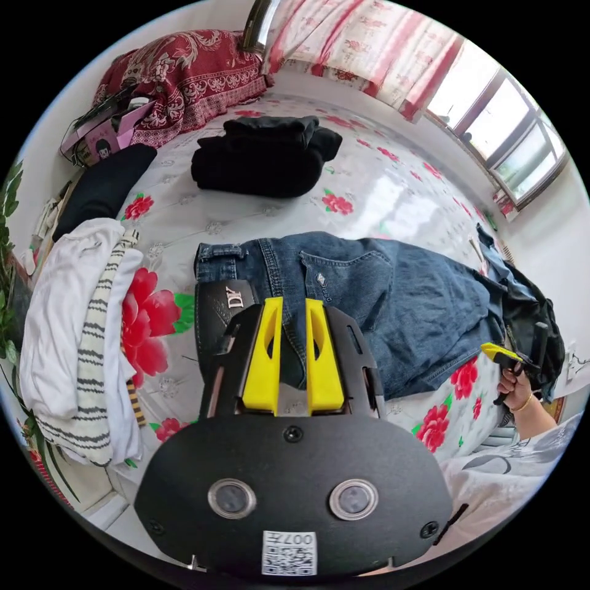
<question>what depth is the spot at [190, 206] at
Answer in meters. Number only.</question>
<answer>0.325</answer>
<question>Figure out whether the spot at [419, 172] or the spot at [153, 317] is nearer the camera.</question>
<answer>spot at [153, 317]</answer>
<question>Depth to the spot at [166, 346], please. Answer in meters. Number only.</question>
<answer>0.234</answer>
